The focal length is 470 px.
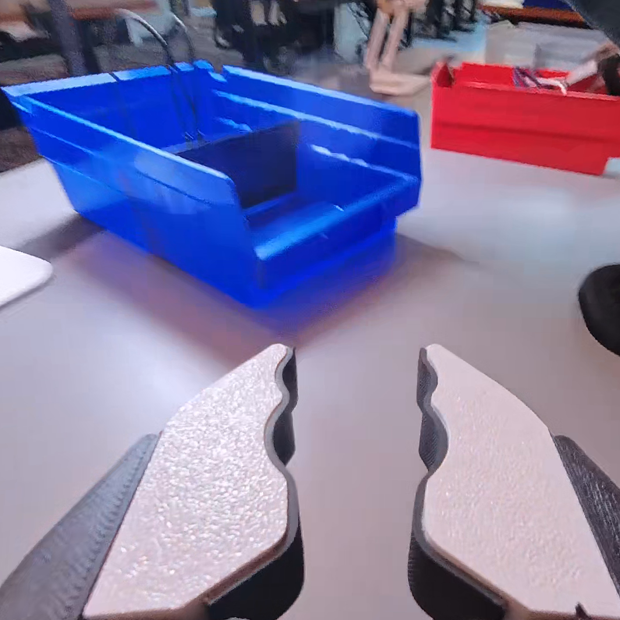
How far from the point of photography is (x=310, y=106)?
50.2cm

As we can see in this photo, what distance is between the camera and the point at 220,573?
64 millimetres

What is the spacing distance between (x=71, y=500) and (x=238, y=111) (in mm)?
457

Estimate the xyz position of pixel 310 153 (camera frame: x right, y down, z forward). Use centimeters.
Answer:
(0.5, -15.4, 51.6)

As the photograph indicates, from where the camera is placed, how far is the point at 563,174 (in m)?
0.61

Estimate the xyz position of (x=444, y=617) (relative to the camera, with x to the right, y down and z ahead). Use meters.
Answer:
(0.021, 0.049, 0.065)

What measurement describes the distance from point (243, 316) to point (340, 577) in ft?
0.69

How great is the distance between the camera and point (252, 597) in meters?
0.06

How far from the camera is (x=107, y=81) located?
0.51 metres

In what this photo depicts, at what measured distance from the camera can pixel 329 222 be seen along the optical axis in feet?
1.21

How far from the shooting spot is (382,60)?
4.196 feet

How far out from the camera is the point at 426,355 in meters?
0.12

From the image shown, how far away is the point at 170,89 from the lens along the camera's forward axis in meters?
0.56

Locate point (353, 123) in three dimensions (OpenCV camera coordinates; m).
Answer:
(0.045, -0.169, 0.471)
